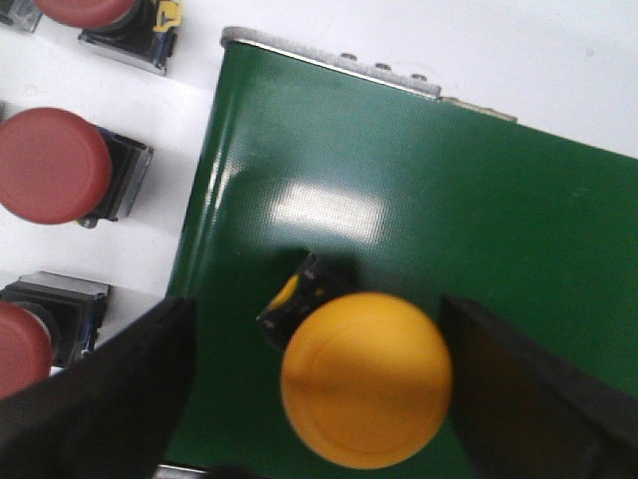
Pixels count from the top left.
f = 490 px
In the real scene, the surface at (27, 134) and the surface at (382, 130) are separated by 0.119 m, point to point.
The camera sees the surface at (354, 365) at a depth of 0.105 m.
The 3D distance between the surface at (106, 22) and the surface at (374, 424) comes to 0.148 m.
